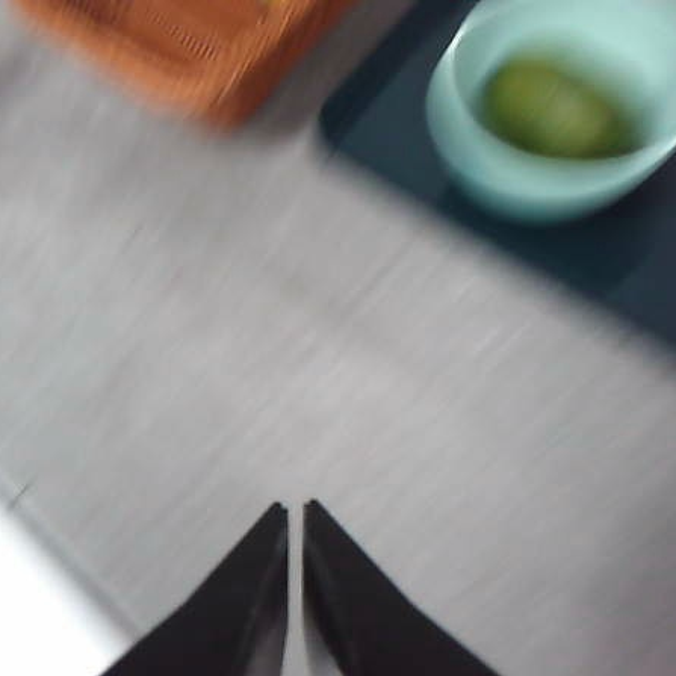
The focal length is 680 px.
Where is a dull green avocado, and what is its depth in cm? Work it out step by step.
Pixel: (540, 106)
Edges: (492, 76), (617, 155)
Apparent span = sqrt((617 - 492)^2 + (155 - 76)^2) = 148 px
Actual span ≈ 7.4 cm
Depth = focal length * actual span / apparent span = 680 * 7.4 / 148 = 34.0 cm
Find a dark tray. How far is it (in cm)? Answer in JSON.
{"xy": [670, 257], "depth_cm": 33.3}
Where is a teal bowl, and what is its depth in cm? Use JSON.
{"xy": [661, 53], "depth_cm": 32.8}
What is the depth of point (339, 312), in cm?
36.3
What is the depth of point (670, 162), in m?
0.35
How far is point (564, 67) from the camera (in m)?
0.32
